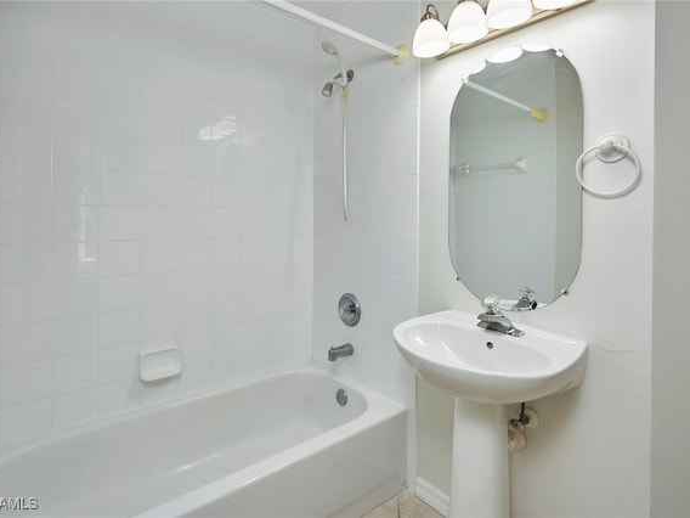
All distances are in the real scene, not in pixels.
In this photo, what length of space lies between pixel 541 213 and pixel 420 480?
127cm

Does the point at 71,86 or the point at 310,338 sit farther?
the point at 310,338

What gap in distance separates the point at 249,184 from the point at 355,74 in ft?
2.59

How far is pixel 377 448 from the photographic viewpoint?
1.58m

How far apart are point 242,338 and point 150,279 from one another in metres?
0.57

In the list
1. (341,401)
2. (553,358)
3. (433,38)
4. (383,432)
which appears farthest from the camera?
(341,401)

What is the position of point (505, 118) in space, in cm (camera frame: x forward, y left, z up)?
(136, -58, 51)

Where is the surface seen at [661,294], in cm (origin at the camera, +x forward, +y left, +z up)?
(105, -89, -10)

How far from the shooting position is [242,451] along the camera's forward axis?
6.15 feet

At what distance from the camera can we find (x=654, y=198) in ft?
3.33

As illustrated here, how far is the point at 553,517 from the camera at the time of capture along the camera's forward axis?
1.25 m

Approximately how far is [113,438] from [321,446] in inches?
36.2

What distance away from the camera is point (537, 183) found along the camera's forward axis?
1.28m

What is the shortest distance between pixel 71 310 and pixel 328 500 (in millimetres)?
1281

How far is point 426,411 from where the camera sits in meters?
1.65

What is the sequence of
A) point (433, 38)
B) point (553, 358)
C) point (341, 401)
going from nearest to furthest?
point (553, 358), point (433, 38), point (341, 401)

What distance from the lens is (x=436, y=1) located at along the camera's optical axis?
1.52m

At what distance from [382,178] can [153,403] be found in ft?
4.96

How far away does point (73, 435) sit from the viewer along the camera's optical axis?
4.86ft

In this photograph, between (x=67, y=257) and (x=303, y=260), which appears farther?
(x=303, y=260)

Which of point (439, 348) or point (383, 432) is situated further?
point (383, 432)

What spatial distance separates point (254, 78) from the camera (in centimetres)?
198

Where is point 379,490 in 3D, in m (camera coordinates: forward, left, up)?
(1.62, -0.15, -1.00)
